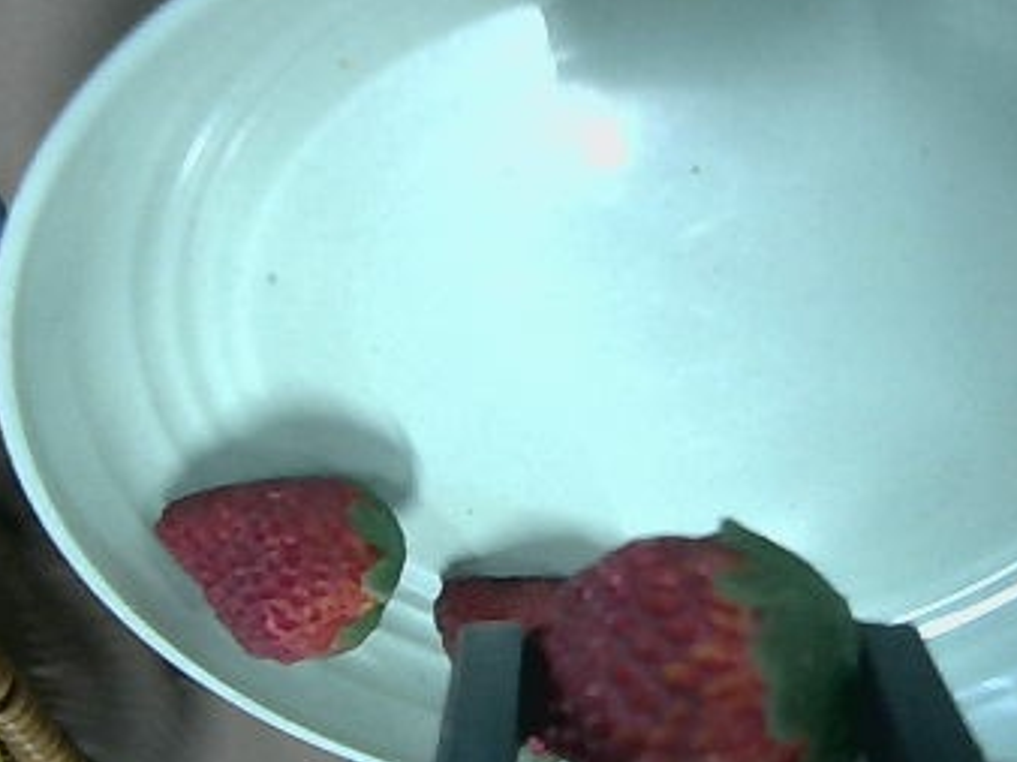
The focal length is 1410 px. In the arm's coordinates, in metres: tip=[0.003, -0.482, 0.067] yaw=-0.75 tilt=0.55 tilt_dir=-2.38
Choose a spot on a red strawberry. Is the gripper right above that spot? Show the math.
Red strawberry: pixel (290, 555)
Spot straight below the gripper: (690, 309)
Error right in the image ≈ -0.061 m
Error up in the image ≈ -0.032 m
Image right, in the arm's axes = (cos(yaw), sin(yaw)) = (cos(-0.75), sin(-0.75)) = (0.732, -0.682)
Image up, in the arm's axes = (-sin(yaw), cos(yaw)) = (0.682, 0.732)
Move = error right × image right + error up × image up = -0.061 × (0.732, -0.682) + (-0.032) × (0.682, 0.732) = (-0.066, 0.018) m
New position = tip + move = (0.003, -0.482) + (-0.066, 0.018) = (-0.063, -0.464) m
Distance to move = √((-0.066)² + 0.018²) = 0.068 m
Lined up (within 0.02 m)? 0.068 ≥ 0.02, so no
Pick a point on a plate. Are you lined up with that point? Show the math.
Plate: pixel (874, 194)
Spot straight below the gripper: (690, 309)
Error right in the image ≈ 0.025 m
Error up in the image ≈ 0.022 m
Image right, in the arm's axes = (cos(yaw), sin(yaw)) = (cos(-0.75), sin(-0.75)) = (0.732, -0.682)
Image up, in the arm's axes = (-sin(yaw), cos(yaw)) = (0.682, 0.732)
Move = error right × image right + error up × image up = 0.025 × (0.732, -0.682) + 0.022 × (0.682, 0.732) = (0.033, -0.001) m
New position = tip + move = (0.003, -0.482) + (0.033, -0.001) = (0.036, -0.483) m
Distance to move = √(0.033² + (-0.001)²) = 0.033 m
Lined up (within 0.02 m)? 0.033 ≥ 0.02, so no
